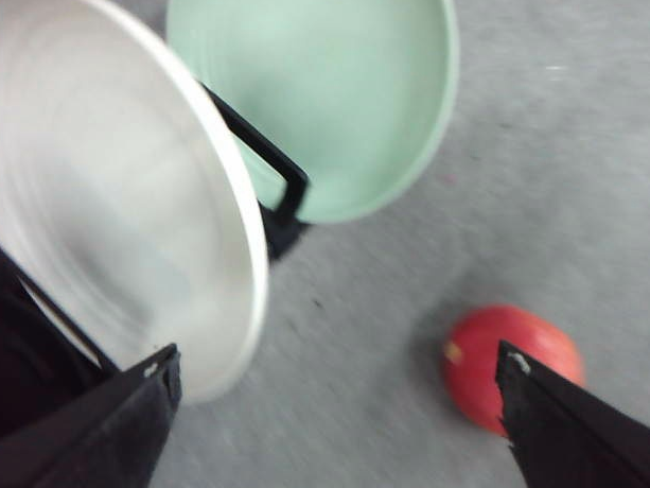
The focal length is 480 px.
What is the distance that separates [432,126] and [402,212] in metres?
0.120

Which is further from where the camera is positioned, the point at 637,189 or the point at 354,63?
the point at 637,189

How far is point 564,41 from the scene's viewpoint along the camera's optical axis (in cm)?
51.2

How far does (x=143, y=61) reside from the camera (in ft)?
0.663

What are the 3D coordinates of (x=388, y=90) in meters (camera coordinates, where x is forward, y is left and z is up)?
(0.307, -0.041, 0.098)

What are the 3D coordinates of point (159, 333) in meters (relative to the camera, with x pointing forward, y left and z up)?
(0.285, 0.096, -0.052)

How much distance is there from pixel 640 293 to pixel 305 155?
0.306m

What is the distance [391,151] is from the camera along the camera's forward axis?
0.312 meters

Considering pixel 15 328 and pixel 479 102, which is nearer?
pixel 15 328

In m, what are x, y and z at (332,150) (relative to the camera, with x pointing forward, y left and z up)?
(0.338, -0.005, 0.066)

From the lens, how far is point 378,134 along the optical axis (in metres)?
0.318

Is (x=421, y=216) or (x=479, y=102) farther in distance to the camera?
(x=479, y=102)

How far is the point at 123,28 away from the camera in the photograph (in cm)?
19.0

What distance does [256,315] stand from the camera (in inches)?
8.67

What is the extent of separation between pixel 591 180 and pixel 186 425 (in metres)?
0.399

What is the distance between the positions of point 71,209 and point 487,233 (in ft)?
1.005

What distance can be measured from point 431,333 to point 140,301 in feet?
0.665

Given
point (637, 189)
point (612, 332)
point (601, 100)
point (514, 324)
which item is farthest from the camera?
point (601, 100)

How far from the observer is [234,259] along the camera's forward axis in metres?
0.230

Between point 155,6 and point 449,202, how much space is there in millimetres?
312

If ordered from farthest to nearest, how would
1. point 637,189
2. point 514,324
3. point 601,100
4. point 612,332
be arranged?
point 601,100
point 637,189
point 612,332
point 514,324

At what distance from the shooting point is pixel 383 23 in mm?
297

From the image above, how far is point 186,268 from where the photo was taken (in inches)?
10.34
